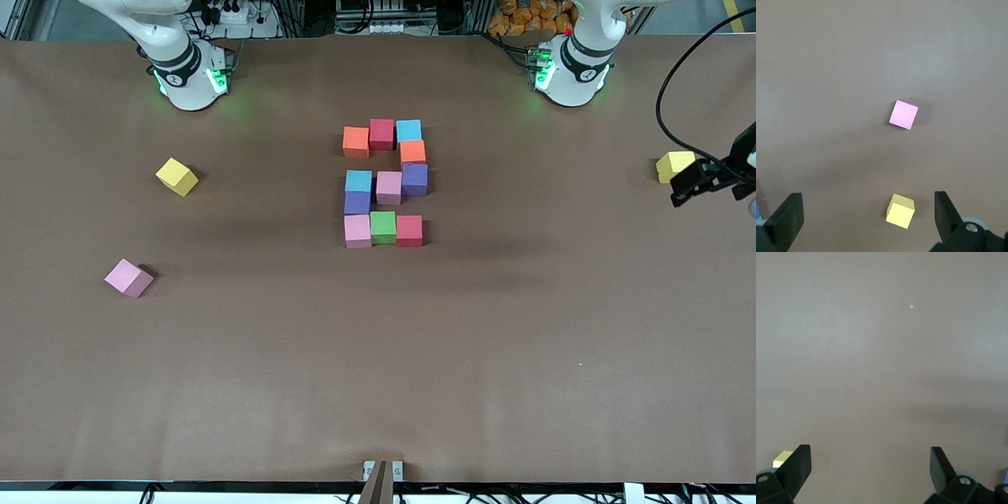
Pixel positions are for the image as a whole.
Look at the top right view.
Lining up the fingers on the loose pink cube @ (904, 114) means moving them 7 centimeters right and 1 centimeter up.
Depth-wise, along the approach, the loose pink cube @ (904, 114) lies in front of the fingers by 42 centimeters.
